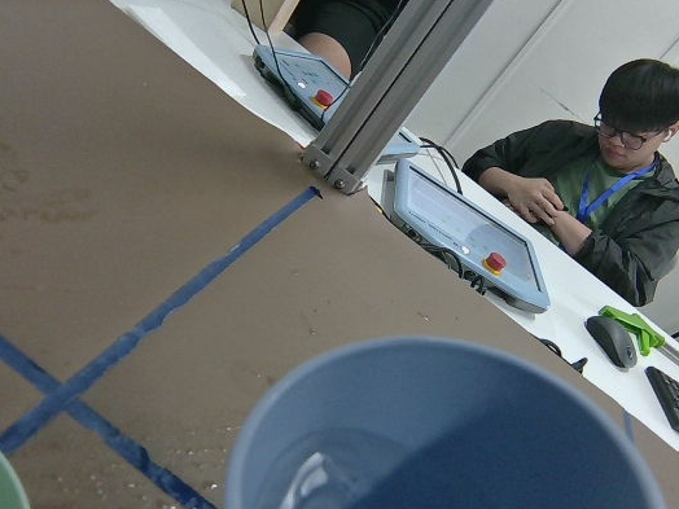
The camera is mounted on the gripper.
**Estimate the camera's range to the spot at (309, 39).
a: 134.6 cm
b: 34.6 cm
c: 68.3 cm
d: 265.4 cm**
a: 134.6 cm

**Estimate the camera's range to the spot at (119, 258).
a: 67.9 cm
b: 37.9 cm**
b: 37.9 cm

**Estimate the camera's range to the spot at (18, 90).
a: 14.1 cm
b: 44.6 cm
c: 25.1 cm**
b: 44.6 cm

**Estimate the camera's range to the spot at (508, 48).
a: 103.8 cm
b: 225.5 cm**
b: 225.5 cm

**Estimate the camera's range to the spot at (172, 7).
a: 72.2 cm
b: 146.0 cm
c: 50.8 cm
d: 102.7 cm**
d: 102.7 cm

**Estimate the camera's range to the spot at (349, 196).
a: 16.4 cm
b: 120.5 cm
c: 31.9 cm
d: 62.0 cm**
d: 62.0 cm

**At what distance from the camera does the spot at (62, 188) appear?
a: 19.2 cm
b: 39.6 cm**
b: 39.6 cm

